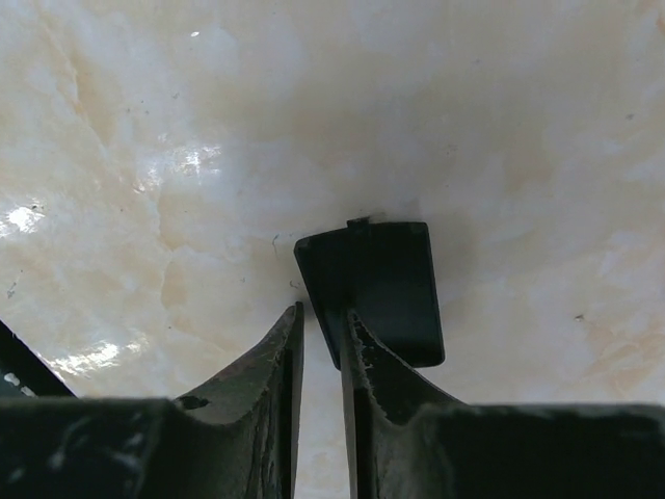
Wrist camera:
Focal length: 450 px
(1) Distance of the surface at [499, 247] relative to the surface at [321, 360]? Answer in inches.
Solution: My estimate is 2.9 inches.
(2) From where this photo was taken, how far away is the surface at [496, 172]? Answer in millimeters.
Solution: 126 millimeters or so.
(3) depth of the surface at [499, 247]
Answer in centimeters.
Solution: About 14.2 centimeters.
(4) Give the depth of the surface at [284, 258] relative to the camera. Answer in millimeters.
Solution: Approximately 137 millimeters.
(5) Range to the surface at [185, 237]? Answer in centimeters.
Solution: 13.0 centimeters from the camera.
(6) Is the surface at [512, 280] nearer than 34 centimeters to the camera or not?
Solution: yes
